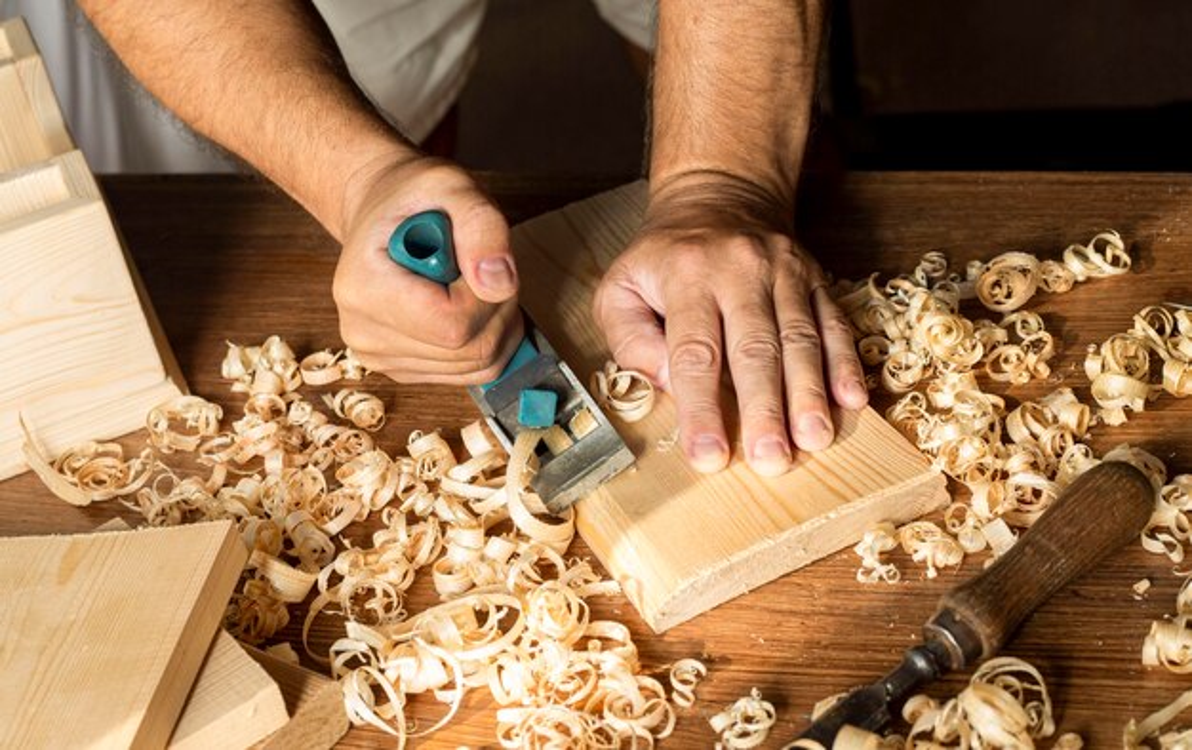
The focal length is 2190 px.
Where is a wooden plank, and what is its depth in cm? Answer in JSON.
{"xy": [690, 507], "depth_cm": 95.1}
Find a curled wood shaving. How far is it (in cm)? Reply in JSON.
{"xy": [88, 469], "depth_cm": 102.7}
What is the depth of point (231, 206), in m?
1.184
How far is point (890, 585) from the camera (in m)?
0.935
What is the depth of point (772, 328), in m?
1.004
